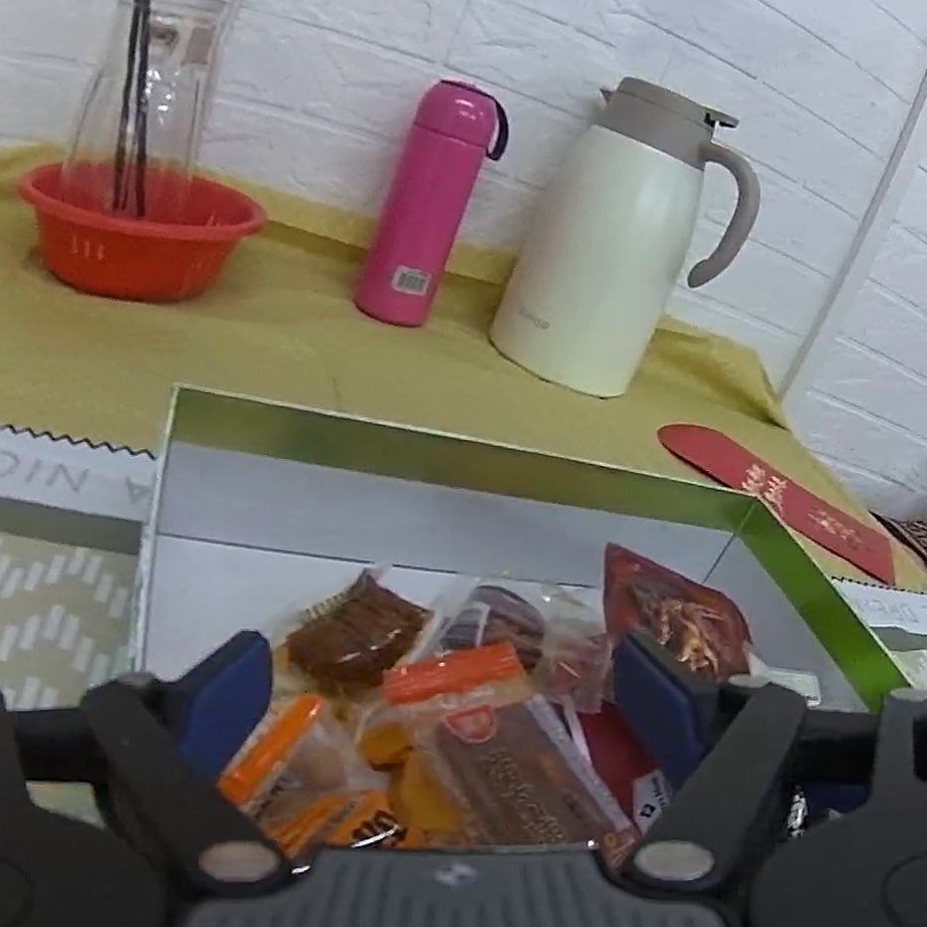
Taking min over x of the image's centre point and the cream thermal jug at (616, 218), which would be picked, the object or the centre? the centre
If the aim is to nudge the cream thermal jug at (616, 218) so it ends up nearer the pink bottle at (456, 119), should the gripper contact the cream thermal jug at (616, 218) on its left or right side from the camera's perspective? right
